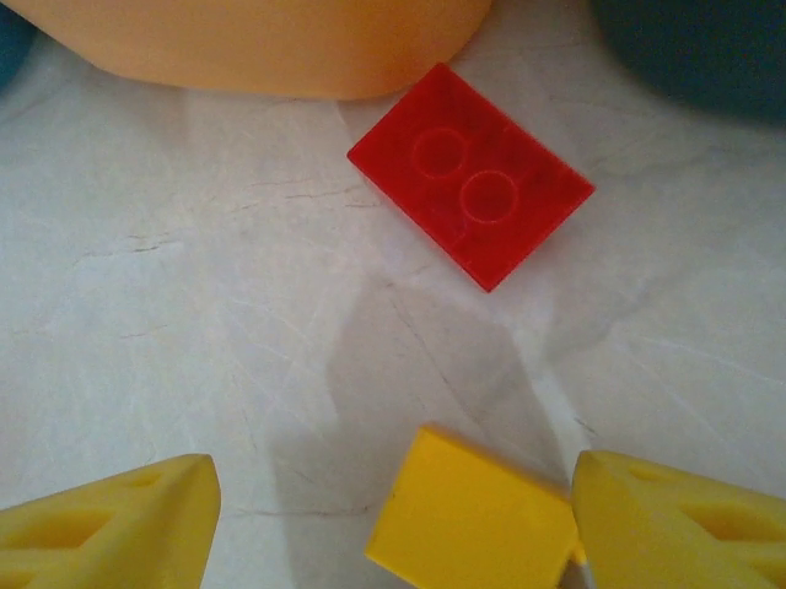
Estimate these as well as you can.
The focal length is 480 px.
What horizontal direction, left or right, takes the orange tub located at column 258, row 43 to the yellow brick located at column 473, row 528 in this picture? Right.
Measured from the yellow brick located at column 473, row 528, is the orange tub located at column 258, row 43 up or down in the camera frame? Up.
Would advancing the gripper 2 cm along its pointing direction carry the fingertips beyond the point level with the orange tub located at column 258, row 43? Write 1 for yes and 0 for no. 0
